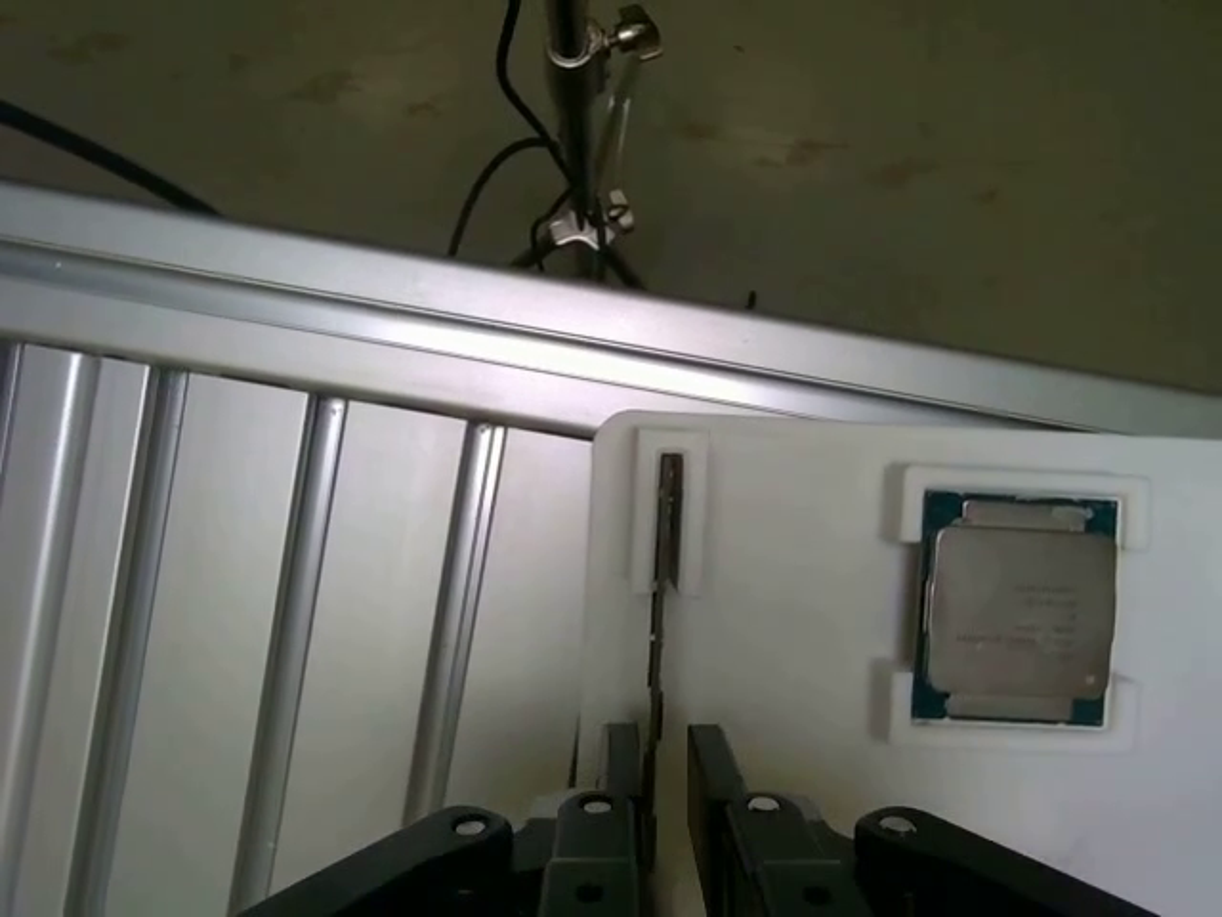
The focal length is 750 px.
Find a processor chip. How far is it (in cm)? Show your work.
Location: (1016, 631)
Edge pixels: (1010, 720), (1023, 499)
Size in the image = √((1023 - 1010)² + (720 - 499)²) = 221 px
Physical size ≈ 5.1 cm
Depth = focal length · physical size / size in the image = 750 · 5.1 / 221 = 17.3 cm
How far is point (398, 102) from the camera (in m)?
1.040
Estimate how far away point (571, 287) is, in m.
0.188
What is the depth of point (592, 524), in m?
0.183
